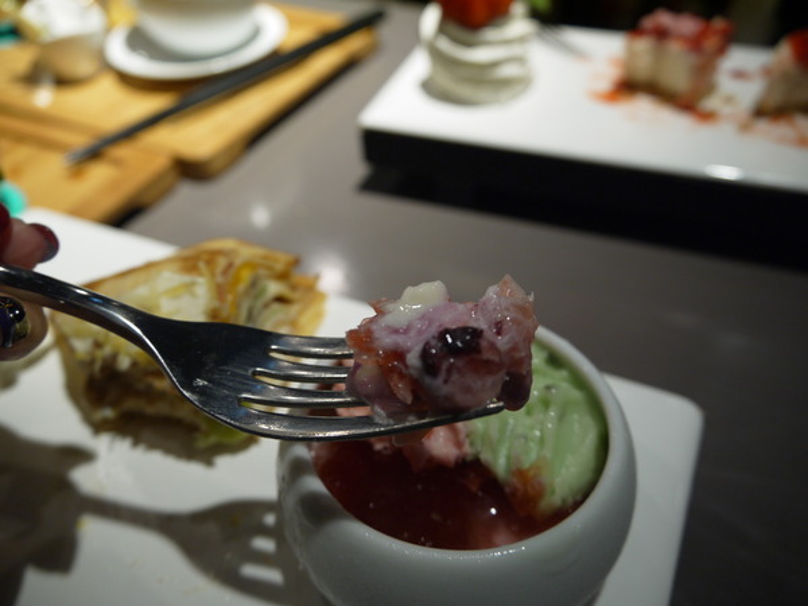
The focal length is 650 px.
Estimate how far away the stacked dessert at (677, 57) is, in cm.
39.9
